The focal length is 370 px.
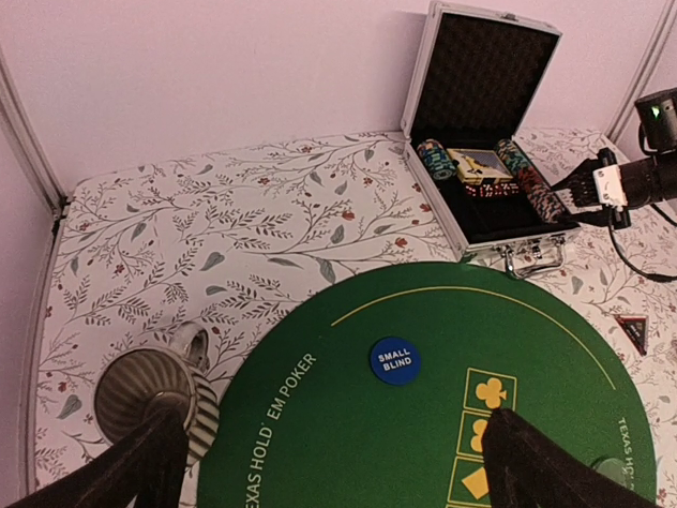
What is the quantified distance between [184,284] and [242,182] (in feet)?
0.562

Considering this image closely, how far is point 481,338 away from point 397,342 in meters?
0.093

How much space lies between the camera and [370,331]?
354 mm

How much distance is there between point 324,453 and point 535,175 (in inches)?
18.01

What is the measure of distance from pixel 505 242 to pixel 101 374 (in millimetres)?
432

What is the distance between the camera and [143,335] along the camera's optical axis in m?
0.330

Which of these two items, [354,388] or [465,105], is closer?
[354,388]

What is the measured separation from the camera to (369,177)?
1.642ft

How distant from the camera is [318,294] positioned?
37.7 centimetres

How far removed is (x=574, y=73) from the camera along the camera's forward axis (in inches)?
21.95

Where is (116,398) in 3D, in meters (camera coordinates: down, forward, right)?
(0.117, 0.241, -0.179)

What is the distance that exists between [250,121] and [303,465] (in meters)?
0.443

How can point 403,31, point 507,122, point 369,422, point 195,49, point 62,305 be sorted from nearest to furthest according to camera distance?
point 369,422
point 62,305
point 195,49
point 403,31
point 507,122

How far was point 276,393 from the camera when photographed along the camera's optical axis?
30.8cm

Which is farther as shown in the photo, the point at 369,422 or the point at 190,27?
the point at 190,27

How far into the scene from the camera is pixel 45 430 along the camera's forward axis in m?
0.251

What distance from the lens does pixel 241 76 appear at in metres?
0.435

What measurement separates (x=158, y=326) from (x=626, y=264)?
24.56 inches

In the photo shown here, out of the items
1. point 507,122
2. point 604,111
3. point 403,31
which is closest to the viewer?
point 403,31

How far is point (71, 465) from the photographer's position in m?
0.237

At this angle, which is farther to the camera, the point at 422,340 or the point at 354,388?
the point at 422,340

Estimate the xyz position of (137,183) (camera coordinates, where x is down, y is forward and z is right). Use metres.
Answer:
(-0.101, 0.465, -0.290)

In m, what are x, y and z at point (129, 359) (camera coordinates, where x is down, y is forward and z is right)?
(0.083, 0.246, -0.164)
